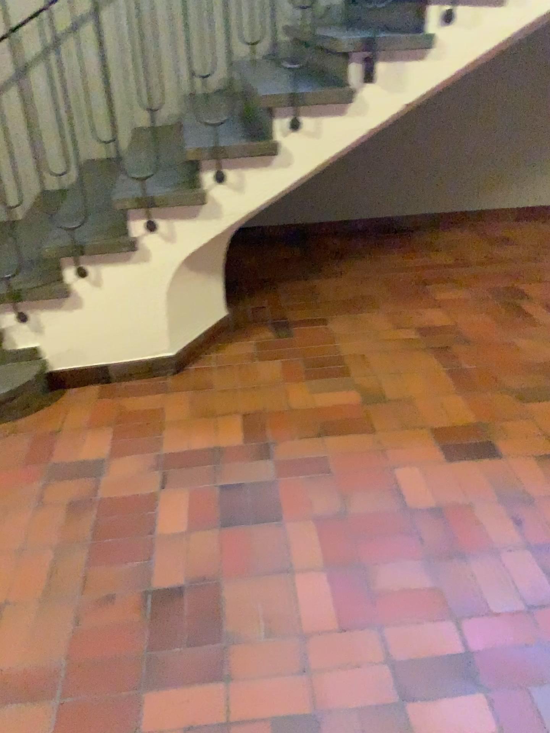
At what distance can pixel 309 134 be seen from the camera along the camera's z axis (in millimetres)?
2357

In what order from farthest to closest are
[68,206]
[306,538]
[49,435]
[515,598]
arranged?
1. [68,206]
2. [49,435]
3. [306,538]
4. [515,598]

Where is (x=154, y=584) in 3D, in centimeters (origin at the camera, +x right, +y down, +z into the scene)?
(-34, 65, 175)

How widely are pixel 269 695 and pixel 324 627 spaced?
0.76 feet

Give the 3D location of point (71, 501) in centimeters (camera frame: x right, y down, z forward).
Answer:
(-68, 48, 206)

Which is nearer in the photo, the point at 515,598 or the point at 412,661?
the point at 412,661

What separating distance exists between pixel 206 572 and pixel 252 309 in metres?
1.78

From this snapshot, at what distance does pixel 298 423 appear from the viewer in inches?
94.2

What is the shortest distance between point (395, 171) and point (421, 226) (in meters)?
0.43

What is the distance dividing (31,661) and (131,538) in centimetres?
44

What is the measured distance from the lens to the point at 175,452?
2.26 m

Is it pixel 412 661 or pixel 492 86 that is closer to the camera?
pixel 412 661

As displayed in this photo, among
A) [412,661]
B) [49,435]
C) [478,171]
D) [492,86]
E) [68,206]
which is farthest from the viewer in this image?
[478,171]

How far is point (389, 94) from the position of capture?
7.64 feet

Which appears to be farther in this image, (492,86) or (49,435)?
(492,86)

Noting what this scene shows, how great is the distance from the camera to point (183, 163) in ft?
7.84

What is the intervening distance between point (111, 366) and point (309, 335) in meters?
0.97

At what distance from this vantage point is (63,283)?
2.47m

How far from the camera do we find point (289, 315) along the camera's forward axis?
3234 mm

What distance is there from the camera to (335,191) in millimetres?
4199

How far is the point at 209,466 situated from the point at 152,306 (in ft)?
2.60

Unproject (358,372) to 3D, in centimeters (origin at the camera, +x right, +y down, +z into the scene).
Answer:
(37, 6, 270)

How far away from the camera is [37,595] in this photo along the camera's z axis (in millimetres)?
1728
